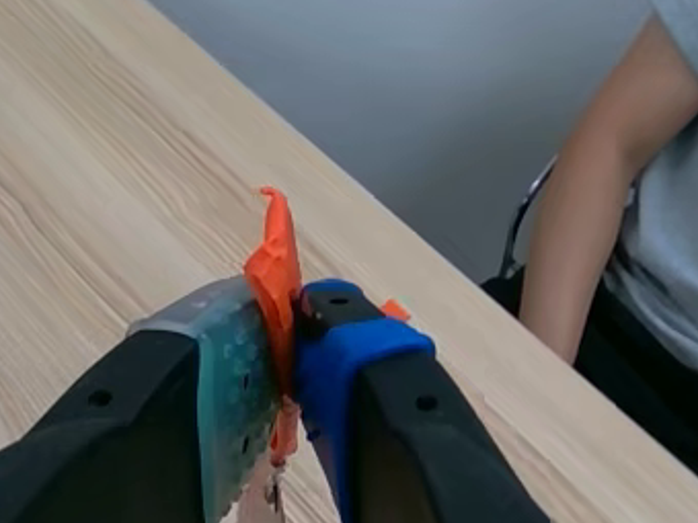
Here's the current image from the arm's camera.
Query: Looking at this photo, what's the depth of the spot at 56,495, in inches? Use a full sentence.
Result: In this image, the depth of the spot at 56,495 is roughly 3 inches.
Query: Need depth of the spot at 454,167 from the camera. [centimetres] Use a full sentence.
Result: The z-distance from the camera to the spot at 454,167 is 110 centimetres.
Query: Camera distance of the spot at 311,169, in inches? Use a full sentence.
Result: Measured from the camera, the spot at 311,169 is 24 inches away.
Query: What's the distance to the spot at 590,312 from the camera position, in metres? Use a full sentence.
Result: From the lens, the spot at 590,312 is about 0.79 metres away.
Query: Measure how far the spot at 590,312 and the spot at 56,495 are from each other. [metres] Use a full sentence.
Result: The estimated distance from the spot at 56,495 to the spot at 590,312 is 0.77 metres.
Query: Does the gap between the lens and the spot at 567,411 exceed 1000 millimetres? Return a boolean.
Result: False
